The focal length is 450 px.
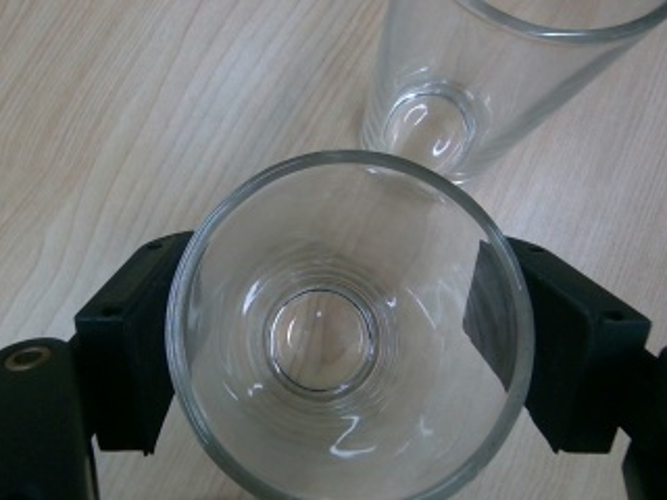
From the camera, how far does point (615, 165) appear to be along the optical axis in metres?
0.207

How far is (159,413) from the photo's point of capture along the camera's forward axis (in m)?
0.080

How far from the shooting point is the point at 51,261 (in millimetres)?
181

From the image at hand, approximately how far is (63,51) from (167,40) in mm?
49

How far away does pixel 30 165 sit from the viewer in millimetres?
189

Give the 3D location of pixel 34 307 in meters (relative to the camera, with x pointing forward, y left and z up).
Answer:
(0.177, 0.124, -0.024)

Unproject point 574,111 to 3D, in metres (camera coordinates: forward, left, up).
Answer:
(0.211, -0.107, 0.062)

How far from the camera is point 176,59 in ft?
0.668

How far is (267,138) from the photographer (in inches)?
7.84

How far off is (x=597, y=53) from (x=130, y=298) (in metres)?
0.105

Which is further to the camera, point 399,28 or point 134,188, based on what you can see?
point 134,188

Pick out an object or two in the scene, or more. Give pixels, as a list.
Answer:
- held glass [351,330]

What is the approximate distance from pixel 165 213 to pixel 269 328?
0.068 m

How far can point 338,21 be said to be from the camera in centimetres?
21.3

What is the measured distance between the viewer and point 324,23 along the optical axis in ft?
0.698

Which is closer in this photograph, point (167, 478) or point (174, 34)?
point (167, 478)

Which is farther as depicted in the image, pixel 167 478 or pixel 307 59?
pixel 307 59
